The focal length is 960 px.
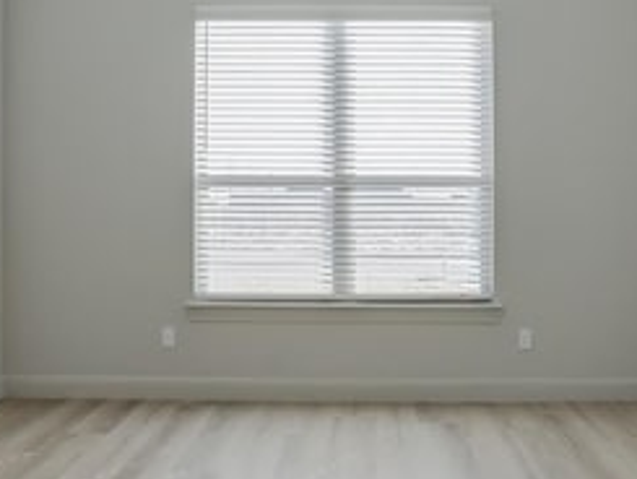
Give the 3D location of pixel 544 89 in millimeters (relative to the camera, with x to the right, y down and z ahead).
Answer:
(1286, -851, 5392)

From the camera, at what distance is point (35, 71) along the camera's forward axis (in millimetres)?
5539

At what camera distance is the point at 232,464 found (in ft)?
13.6

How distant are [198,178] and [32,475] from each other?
2.03 m

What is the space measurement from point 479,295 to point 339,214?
92cm

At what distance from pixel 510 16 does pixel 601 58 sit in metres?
0.57

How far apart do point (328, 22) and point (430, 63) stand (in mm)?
625

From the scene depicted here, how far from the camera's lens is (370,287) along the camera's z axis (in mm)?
5496

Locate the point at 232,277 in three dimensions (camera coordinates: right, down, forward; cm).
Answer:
(-48, 21, 554)

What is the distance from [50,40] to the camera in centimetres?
553

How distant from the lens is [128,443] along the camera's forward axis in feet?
14.9

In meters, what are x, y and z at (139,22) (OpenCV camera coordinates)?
(-1.02, -1.24, 5.50)

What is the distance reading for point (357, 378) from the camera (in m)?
5.48

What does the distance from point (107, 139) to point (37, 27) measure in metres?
0.76

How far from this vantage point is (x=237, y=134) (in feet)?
18.1

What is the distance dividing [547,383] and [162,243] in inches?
91.2

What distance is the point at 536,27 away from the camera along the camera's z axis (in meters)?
5.39

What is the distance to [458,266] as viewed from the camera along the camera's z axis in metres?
5.47
